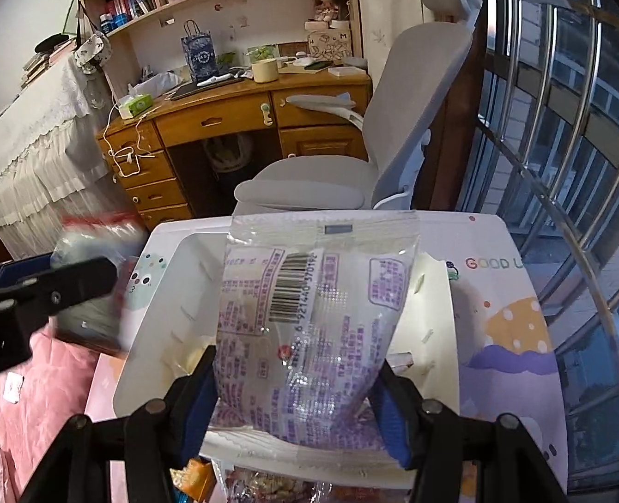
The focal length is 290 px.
**What's the depth of point (373, 343) in this frame? A rough figure will do. Tell me briefly.**
Maybe 9cm.

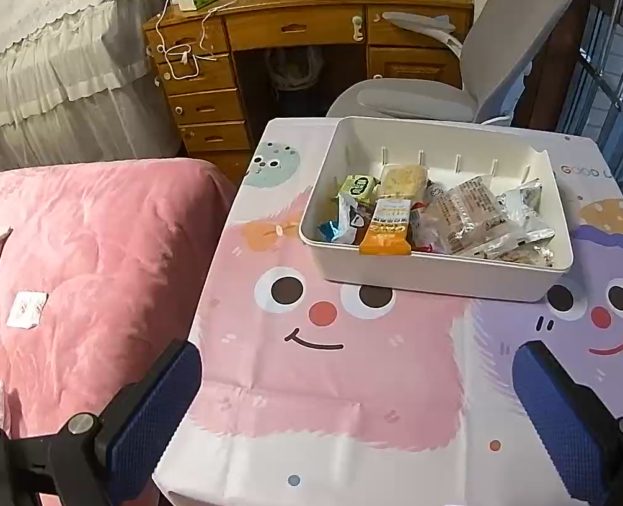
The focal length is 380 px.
**What's the depth of point (218, 464) in this frame? A rough figure will do. Tell me briefly.**
Maybe 36cm.

